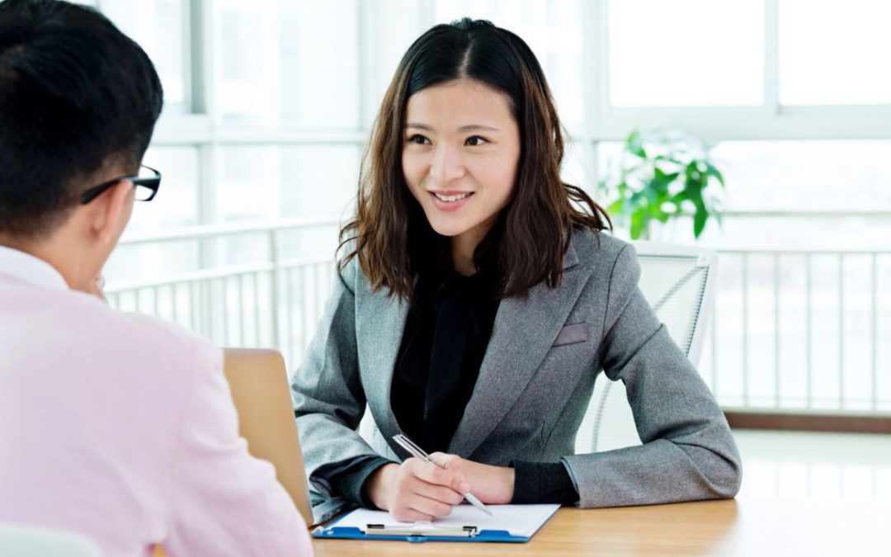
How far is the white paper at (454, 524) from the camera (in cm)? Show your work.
Opposite edges: (328, 523), (547, 521)
True size ≈ 23.0 cm
Apparent size = √((547 - 328)² + (523 - 521)²) = 219 px
Focal length ≈ 2140 px
Depth = focal length · true size / apparent size = 2140 · 23.0 / 219 = 224.7 cm
